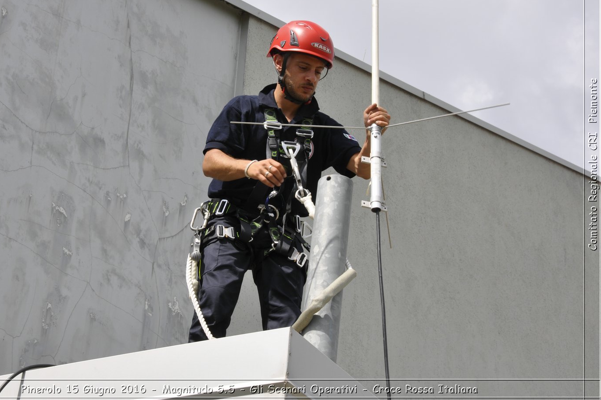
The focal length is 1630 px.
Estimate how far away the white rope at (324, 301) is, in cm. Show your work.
Opposite edges: (352, 267), (296, 331)
True span ~ 26.7 cm
Span in pixels = sqrt((352 - 296)**2 + (331 - 267)**2) = 85 px
Depth = focal length * true span / span in pixels = 1630 * 26.7 / 85 = 512.0 cm
